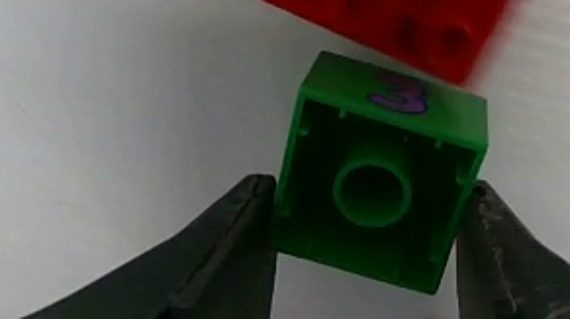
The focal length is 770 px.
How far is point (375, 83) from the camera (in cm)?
13.6
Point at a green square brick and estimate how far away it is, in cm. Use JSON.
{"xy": [384, 145], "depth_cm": 13.0}
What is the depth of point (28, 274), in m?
0.17
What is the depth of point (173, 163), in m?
0.16
